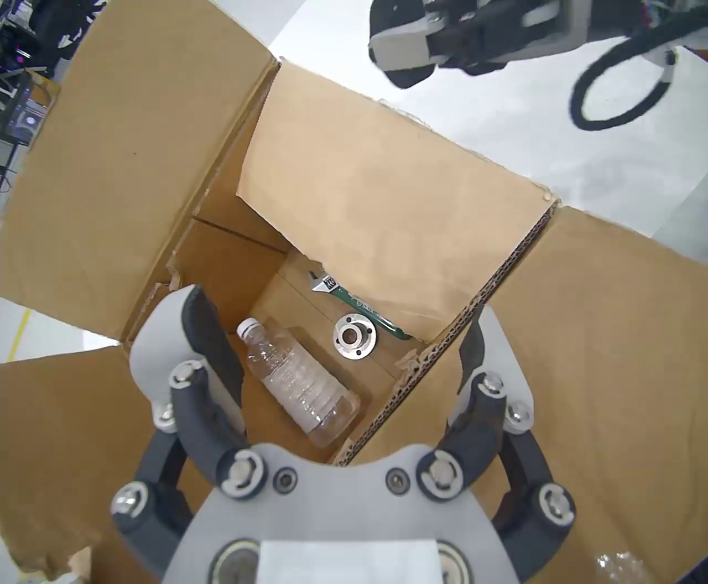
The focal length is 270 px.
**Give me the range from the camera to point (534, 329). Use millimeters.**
~130 millimeters

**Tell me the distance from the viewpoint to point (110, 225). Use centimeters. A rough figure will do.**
~22 centimeters

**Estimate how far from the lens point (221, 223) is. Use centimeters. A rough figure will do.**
~27 centimeters

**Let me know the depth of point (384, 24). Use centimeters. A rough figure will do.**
~16 centimeters

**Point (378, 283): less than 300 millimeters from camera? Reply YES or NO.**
YES

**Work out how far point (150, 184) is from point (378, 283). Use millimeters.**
~217 millimeters

